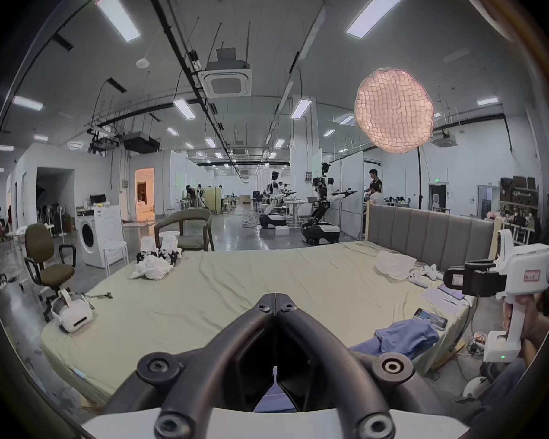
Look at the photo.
Query: I'm trying to figure out if the spot at (290, 273) or the blue short-sleeved shirt at pixel (404, 335) is closer to the camera. Which? Answer in a sentence.
Result: Between the spot at (290, 273) and the blue short-sleeved shirt at pixel (404, 335), the one more in the foreground is the blue short-sleeved shirt at pixel (404, 335).
Query: In three-dimensional space, how far apart are the spot at (358, 309) and the spot at (252, 140)? Answer in a sentence.
Result: The real-world distance between the spot at (358, 309) and the spot at (252, 140) is approximately 9220 mm.
Query: From this vantage point, how far off is the spot at (244, 80)? Tell me briefly.
Result: The depth at the spot at (244, 80) is 2651 mm.
Query: Which is at less depth: the spot at (252, 140) or the spot at (312, 253)? Answer in a sentence.
Result: In the comparison between the spot at (252, 140) and the spot at (312, 253), the closer to the camera is the spot at (312, 253).
Query: From the camera, how far is the spot at (368, 298)? Tell me briefly.
Result: The spot at (368, 298) sits 614 mm from the camera.
